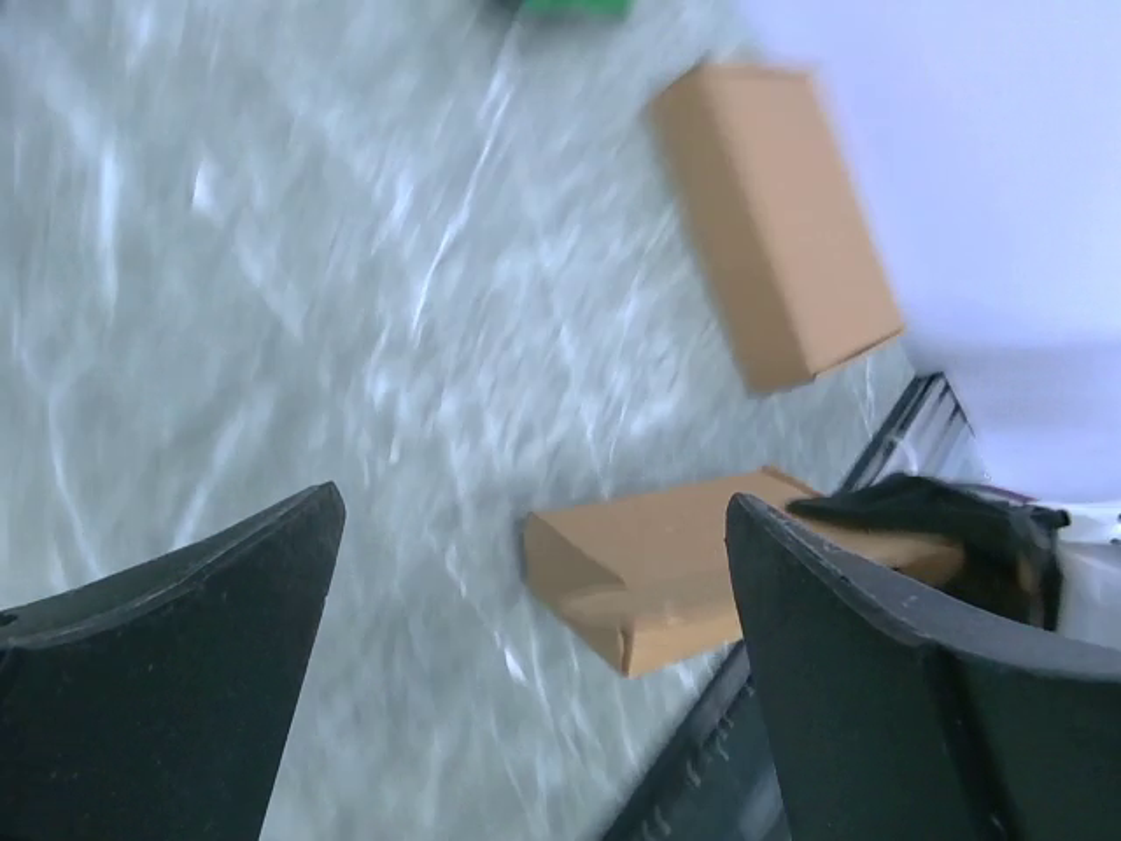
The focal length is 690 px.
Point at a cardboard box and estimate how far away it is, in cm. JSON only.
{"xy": [803, 298], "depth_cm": 54.3}
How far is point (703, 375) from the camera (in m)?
0.548
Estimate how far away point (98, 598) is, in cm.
8.4
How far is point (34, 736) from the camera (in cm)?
6.4
